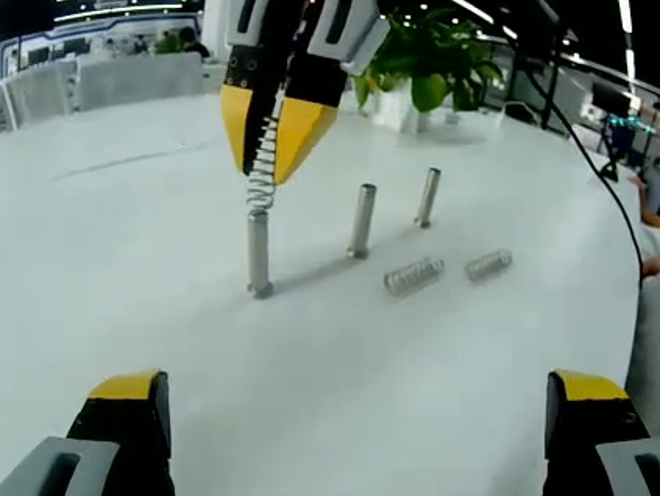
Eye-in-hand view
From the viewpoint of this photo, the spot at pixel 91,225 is 26.2 cm away.
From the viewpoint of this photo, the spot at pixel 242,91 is 15.0 cm away.
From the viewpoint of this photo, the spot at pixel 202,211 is 30.6 cm away.
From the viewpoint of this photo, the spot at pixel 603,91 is 359.5 cm away.
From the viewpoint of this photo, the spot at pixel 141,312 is 18.7 cm away.
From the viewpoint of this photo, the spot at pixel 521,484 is 10.9 cm away.
